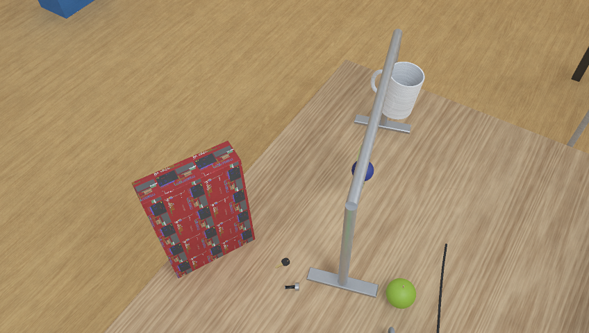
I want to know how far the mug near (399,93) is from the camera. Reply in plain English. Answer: The mug near (399,93) has a depth from the camera of 113.7 centimetres.
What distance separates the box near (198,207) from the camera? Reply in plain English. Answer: The camera's distance to the box near (198,207) comes out to 97.9 centimetres.
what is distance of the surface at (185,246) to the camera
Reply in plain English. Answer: By my estimate, the surface at (185,246) is 105.1 centimetres from the camera.
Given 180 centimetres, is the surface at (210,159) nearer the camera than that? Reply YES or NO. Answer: YES
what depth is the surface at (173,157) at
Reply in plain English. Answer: The distance between the lens and the surface at (173,157) is 233.4 centimetres.
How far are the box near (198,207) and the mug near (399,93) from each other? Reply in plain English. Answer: The real-world distance between the box near (198,207) and the mug near (399,93) is approximately 52.8 centimetres.
